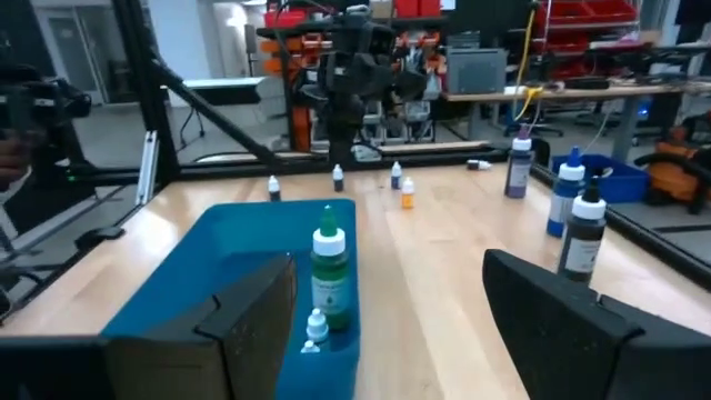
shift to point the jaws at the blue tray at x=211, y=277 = Left: 18 cm, then down: 18 cm.
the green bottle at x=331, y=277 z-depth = 31 cm.
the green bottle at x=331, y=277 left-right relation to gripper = Left.
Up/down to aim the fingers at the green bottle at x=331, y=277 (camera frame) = Down.
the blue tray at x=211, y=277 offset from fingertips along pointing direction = 27 cm.
